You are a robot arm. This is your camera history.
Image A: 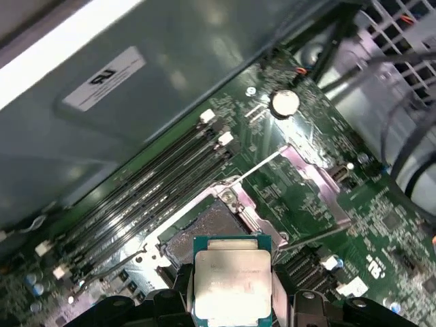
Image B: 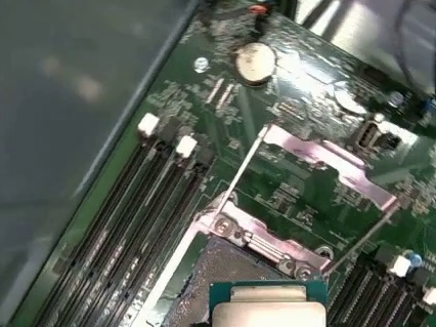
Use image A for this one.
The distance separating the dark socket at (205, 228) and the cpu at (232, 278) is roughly 5.7 cm.
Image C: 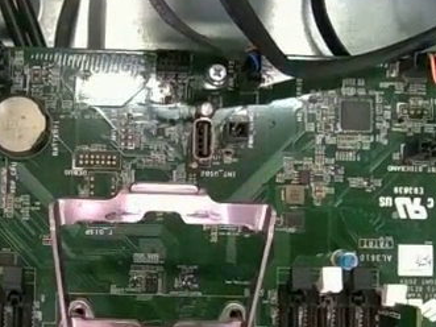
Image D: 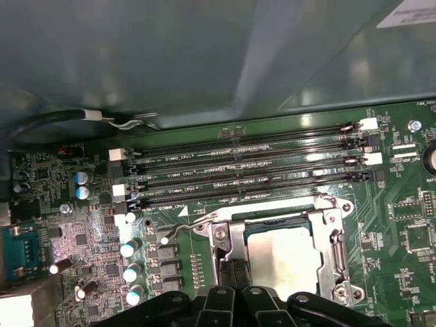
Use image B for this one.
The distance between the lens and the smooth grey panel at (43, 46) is 11.8 cm.
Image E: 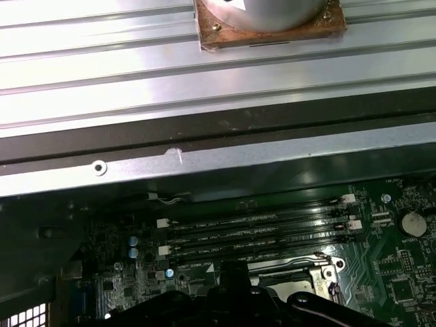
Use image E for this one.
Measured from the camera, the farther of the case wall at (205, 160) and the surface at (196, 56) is the surface at (196, 56).
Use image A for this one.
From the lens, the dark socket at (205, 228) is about 20.2 cm away.
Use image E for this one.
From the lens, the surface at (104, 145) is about 8.3 cm away.
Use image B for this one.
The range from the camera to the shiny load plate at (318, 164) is 20.5 cm.
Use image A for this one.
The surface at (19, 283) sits 20.2 cm from the camera.
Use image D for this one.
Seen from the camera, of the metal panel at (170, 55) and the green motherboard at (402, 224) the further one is the green motherboard.
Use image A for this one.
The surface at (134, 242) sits 20.3 cm from the camera.
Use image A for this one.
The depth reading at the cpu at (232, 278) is 15.0 cm.
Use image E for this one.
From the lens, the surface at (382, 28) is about 29.4 cm away.
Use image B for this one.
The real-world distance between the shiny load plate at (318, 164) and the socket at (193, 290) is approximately 8.9 cm.
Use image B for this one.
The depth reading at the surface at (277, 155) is 20.7 cm.
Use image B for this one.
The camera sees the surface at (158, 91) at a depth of 21.2 cm.
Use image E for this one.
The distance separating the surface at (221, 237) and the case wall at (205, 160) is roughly 15.2 cm.
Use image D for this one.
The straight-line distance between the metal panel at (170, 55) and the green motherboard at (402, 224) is 18.0 cm.
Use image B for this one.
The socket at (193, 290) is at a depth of 20.0 cm.
